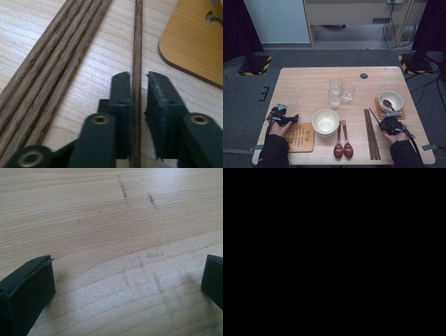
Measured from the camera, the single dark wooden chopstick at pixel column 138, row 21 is one hundred thirty-one millimetres away.
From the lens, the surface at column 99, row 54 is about one hundred twenty-six millimetres away.
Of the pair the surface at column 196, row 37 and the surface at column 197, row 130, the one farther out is the surface at column 196, row 37.
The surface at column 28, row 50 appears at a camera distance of one hundred twenty-eight millimetres.
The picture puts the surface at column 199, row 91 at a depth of one hundred eighteen millimetres.
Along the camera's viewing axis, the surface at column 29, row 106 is one hundred fourteen millimetres out.
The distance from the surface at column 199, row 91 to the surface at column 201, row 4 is sixty-two millimetres.
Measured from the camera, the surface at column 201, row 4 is one hundred thirty-one millimetres away.
